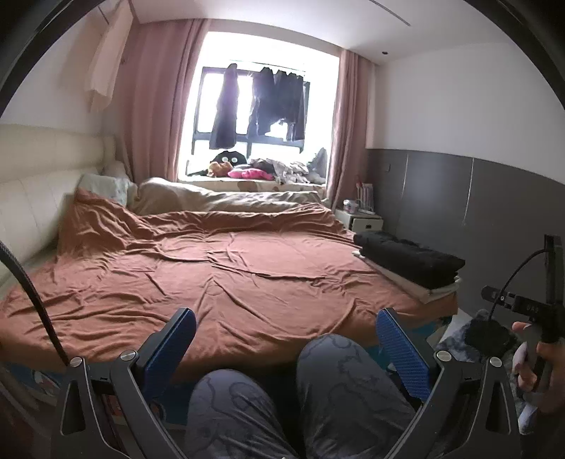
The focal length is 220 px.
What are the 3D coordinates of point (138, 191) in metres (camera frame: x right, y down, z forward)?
(-0.957, -0.345, 1.171)

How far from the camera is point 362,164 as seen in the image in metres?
2.162

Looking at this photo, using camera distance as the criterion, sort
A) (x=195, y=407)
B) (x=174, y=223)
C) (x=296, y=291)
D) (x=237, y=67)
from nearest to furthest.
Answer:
(x=195, y=407) → (x=296, y=291) → (x=174, y=223) → (x=237, y=67)

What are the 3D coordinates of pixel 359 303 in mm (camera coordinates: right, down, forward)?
(221, 173, 588)

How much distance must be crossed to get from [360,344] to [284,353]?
0.729 ft

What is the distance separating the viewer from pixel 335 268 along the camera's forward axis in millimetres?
795

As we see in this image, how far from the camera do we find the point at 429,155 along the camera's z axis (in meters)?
1.411

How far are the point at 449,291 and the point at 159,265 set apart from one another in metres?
1.083

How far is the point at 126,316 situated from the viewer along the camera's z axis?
1.279 ft

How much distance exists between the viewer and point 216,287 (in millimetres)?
603

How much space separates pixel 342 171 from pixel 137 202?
1829 millimetres

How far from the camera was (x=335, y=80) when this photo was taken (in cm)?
180.5

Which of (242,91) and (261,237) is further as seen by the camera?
(242,91)

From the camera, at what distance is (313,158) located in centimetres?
239.2

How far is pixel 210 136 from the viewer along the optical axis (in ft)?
6.511

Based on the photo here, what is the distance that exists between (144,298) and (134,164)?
1498 millimetres

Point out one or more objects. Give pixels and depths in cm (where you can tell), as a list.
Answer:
- folded black garment [410,258]: 65.7 cm
- window [258,106]
- rumpled rust-brown cover [219,275]: 67.1 cm

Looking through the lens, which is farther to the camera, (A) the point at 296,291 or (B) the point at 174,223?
(B) the point at 174,223
